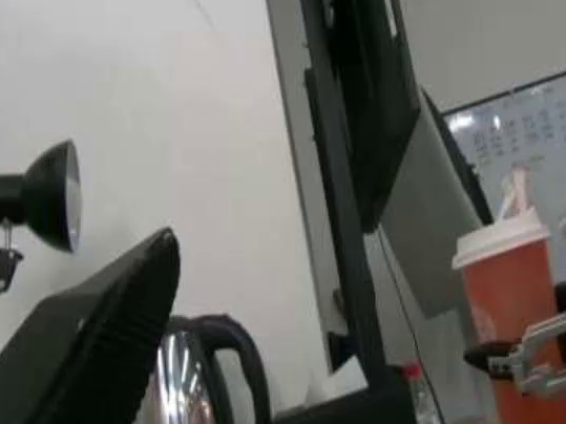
I need to know if the surface at 121,195 is closer than 170 cm to the camera.
(A) Yes
(B) No
Answer: (A) Yes
Relative to the camera, is the surface at 292,20 nearer than the surface at 71,8?
(A) Yes
(B) No
Answer: (B) No
Can you measure the surface at 34,290 to the surface at 71,8?
(A) 118.5 cm
(B) 66.4 cm
(C) 37.2 cm
Answer: (C) 37.2 cm
How far off is the surface at 46,64 from whoever took this picture?
(A) 464.6 cm
(B) 93.8 cm
(C) 159.8 cm
(D) 272.5 cm
Answer: (B) 93.8 cm
Let me know the depth of the surface at 113,66.
(A) 393.7 cm
(B) 190.9 cm
(C) 92.6 cm
(D) 44.9 cm
Answer: (C) 92.6 cm
What's the camera's distance to the surface at 90,202?
(A) 44.6 cm
(B) 91.6 cm
(C) 187.9 cm
Answer: (B) 91.6 cm
How far from the camera would you say the surface at 34,290 is?
(A) 91.8 cm
(B) 155.8 cm
(C) 448.4 cm
(D) 264.3 cm
Answer: (A) 91.8 cm
Measure the surface at 121,195 to the surface at 113,66, straight line.
(A) 17.2 cm
(B) 10.0 cm
Answer: (A) 17.2 cm
